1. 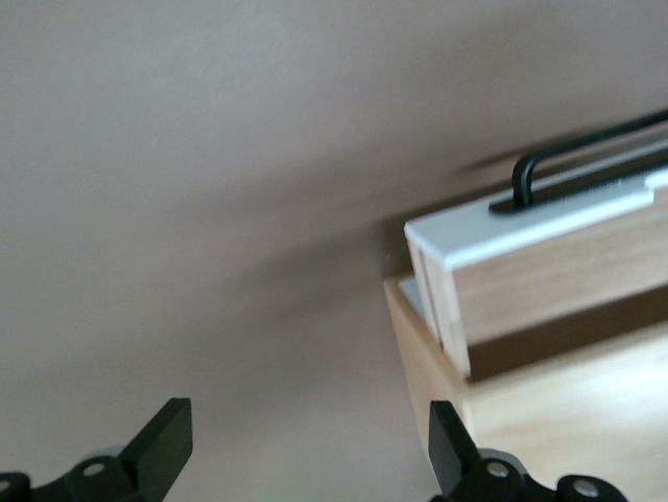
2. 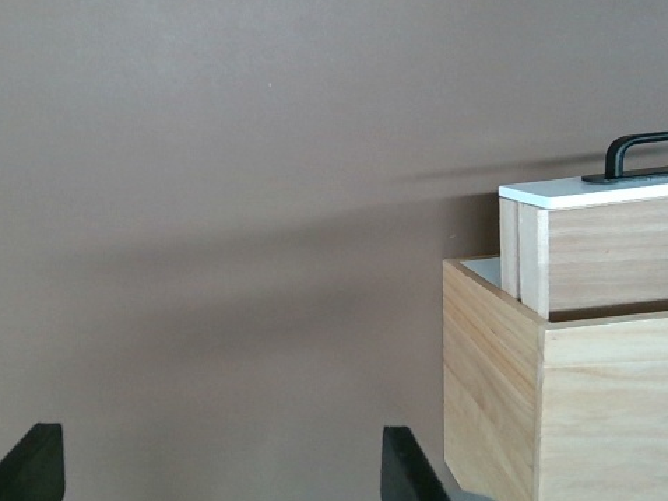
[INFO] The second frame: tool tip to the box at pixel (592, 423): 15 in.
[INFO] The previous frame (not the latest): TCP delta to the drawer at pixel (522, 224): 5 in to the right; 3 in up; 4 in forward.
